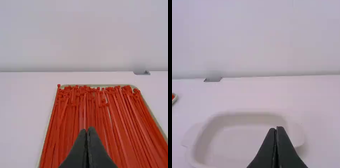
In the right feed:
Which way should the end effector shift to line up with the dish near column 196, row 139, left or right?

Left

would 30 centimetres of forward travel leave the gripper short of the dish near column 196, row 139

No

